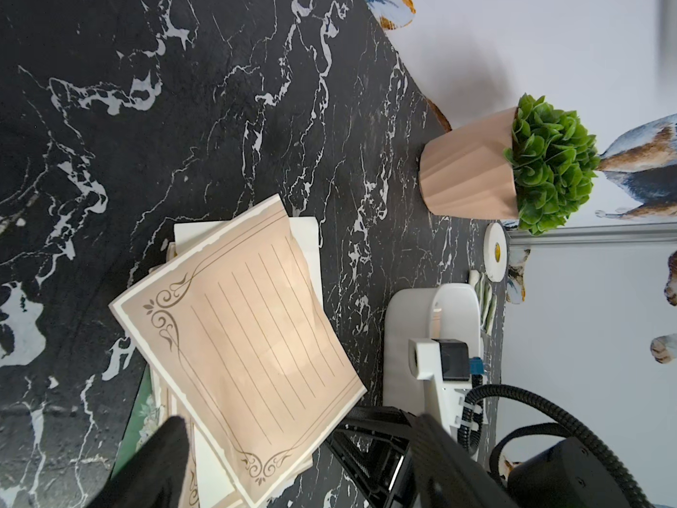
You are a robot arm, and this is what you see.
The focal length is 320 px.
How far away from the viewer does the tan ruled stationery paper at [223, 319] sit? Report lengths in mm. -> 215
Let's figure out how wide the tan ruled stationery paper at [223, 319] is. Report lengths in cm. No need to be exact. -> 12
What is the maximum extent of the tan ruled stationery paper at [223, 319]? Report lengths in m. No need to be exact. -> 0.17
